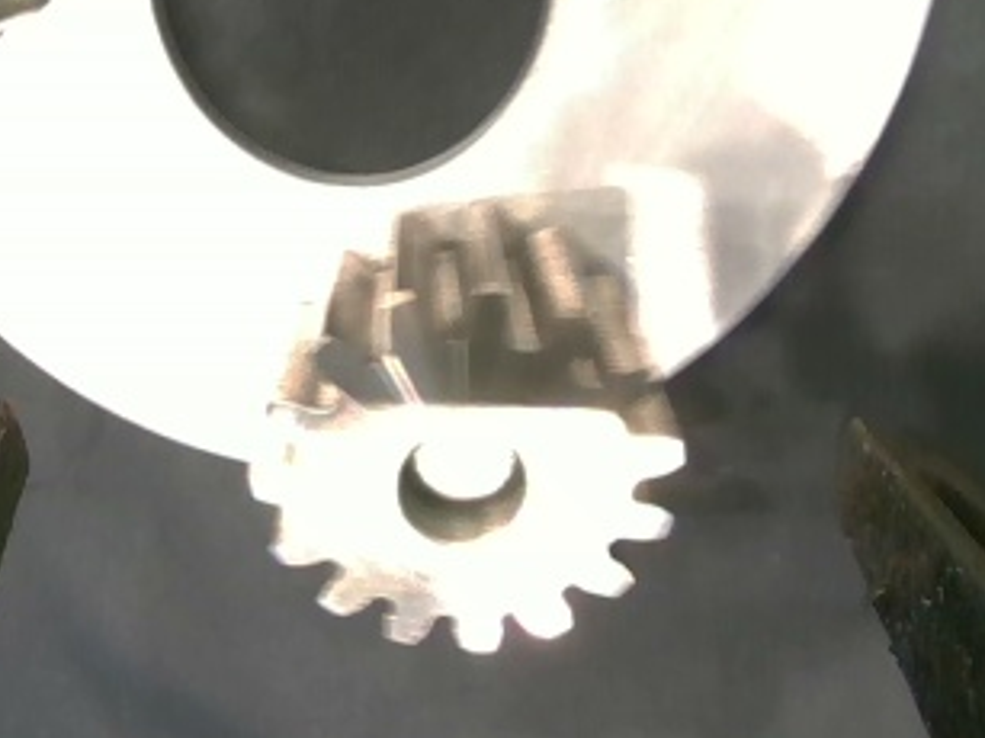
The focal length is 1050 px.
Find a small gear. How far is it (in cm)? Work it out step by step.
Location: (476, 428)
Edge pixels: (253, 480), (658, 383)
Size in pixels = √((658 − 253)² + (480 − 383)²) = 416 px
Real size ≈ 4.7 cm
Depth = focal length × real size / size in pixels = 1050 × 4.7 / 416 = 11.9 cm
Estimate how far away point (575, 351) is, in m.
0.115
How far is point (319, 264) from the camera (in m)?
0.148
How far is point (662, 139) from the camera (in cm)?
13.9
